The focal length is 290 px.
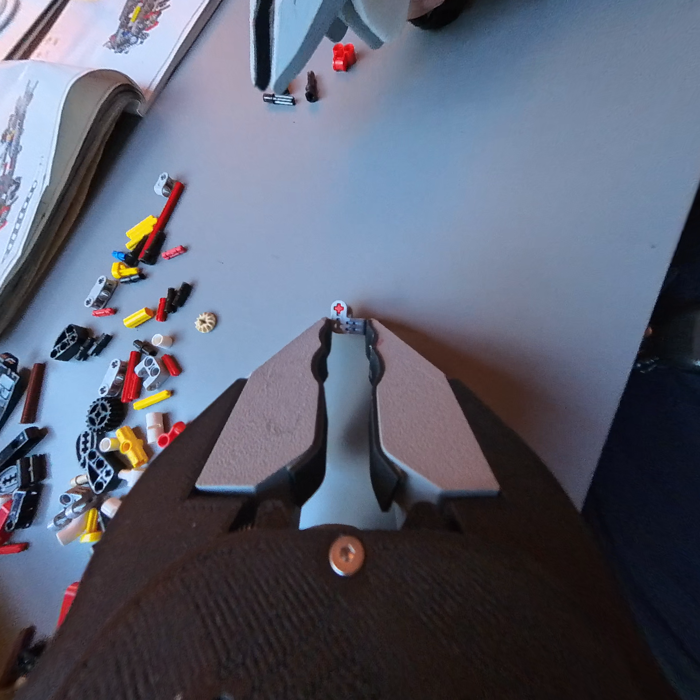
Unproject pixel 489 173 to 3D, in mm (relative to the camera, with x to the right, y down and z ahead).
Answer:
(76, -97, 161)

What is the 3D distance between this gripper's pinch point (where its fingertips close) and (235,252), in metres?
0.094

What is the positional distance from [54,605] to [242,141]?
0.984 feet

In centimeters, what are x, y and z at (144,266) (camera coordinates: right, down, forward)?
(-14.1, -5.7, 20.1)

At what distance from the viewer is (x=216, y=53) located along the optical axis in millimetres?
241

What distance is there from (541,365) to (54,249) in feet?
1.100

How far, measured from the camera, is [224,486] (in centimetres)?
6.4

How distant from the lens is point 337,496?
0.453 ft

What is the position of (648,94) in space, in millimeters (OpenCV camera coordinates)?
(153, -131, 151)

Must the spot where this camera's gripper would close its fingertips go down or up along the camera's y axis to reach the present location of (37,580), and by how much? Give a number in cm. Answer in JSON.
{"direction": "down", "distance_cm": 14.2}

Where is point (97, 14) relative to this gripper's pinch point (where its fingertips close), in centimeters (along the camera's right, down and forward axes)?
(-24.8, -31.4, 13.6)

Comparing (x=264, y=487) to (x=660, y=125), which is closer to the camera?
(x=264, y=487)

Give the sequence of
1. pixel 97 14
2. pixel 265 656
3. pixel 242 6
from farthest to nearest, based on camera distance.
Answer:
pixel 97 14
pixel 242 6
pixel 265 656

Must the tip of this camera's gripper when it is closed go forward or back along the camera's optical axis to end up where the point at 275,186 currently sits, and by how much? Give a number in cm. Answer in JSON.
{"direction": "forward", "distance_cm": 4.1}

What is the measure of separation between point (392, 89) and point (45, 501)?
1.087 ft

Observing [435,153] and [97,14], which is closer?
[435,153]

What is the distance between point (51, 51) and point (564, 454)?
537 mm

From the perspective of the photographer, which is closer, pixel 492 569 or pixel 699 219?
pixel 492 569

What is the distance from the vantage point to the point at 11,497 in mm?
173

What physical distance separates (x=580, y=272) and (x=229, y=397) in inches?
6.33

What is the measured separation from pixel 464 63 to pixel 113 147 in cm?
27.2

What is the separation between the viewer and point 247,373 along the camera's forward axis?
0.164 meters

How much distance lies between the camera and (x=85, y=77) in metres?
0.205

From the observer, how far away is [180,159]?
0.220 m

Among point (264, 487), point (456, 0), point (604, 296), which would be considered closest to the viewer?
point (264, 487)

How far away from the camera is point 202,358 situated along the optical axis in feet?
0.569

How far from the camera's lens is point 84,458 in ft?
0.556
